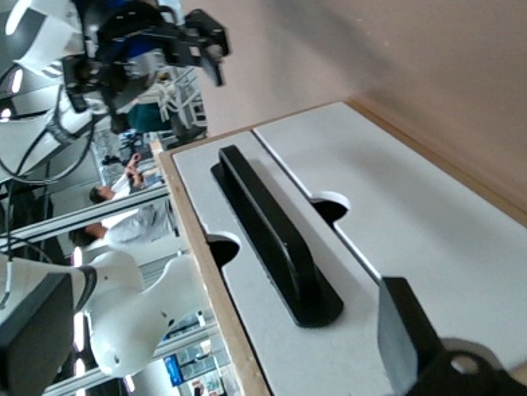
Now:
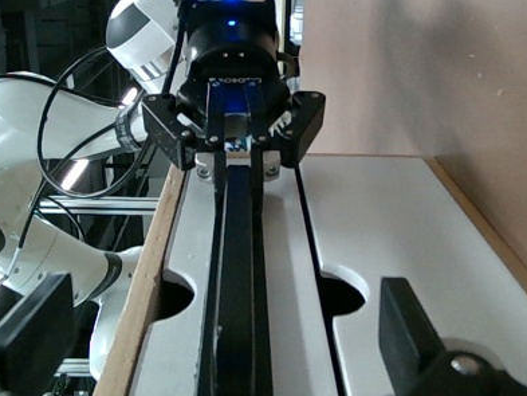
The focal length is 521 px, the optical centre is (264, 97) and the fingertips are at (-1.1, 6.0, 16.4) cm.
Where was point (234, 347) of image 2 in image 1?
[299, 249]
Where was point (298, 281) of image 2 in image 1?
[301, 209]
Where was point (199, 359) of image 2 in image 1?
[267, 273]
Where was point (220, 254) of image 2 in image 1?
[253, 202]
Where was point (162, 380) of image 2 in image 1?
[251, 292]
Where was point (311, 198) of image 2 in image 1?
[278, 153]
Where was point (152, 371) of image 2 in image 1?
[240, 291]
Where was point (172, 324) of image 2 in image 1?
[235, 263]
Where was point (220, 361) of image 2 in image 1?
[295, 259]
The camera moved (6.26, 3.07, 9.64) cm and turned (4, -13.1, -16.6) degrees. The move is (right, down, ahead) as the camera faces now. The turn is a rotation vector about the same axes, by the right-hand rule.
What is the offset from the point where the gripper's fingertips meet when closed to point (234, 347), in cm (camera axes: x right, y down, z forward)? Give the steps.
Match in image 1: (299, 249)
Lens distortion: small
Corrected for the turn = (299, 249) rotated by (-4, 13.1, 16.6) degrees = (369, 316)
Shift in x = 369 - 234 = 135 px
Pixels from centre = 369 - 264 = 105 px
Depth = (focal length * move right - pixels from centre * move ahead) / shift = (521 * 6.26 - 105 * 9.64) / 135 = (3261.46 - 1012.2) / 135 = 2249.26 / 135 = 16.7 cm
Right of the camera = (x - centre x) * depth / focal length = (234 - 264) * 16.7 / 521 = -1.0 cm
Down from the camera = (y - centre y) * depth / focal length = (347 - 97) * 16.7 / 521 = 8.0 cm
From the fingertips = (right, down, depth) - fingertips = (-1.0, 8.0, 16.7) - (-1.1, 6.0, 16.4) = (0.1, 2.0, 0.3) cm
Between the fingers? no
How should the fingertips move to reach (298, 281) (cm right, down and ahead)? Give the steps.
Match in image 1: (301, 209)
Lens distortion: small
Corrected for the turn = (301, 209) rotated by (-4, 13.1, 16.6) degrees = (383, 276)
Shift in x = 383 - 298 = 85 px
Pixels from centre = 383 - 264 = 119 px
Depth = (focal length * move right - pixels from centre * move ahead) / shift = (521 * 6.26 - 119 * 9.64) / 85 = (3261.46 - 1147.16) / 85 = 2114.3 / 85 = 24.9 cm
Right of the camera = (x - centre x) * depth / focal length = (298 - 264) * 24.9 / 521 = 1.6 cm
Down from the camera = (y - centre y) * depth / focal length = (281 - 97) * 24.9 / 521 = 8.8 cm
From the fingertips = (right, down, depth) - fingertips = (1.6, 8.8, 24.9) - (-1.1, 6.0, 16.4) = (2.7, 2.8, 8.5) cm
Between the fingers? no
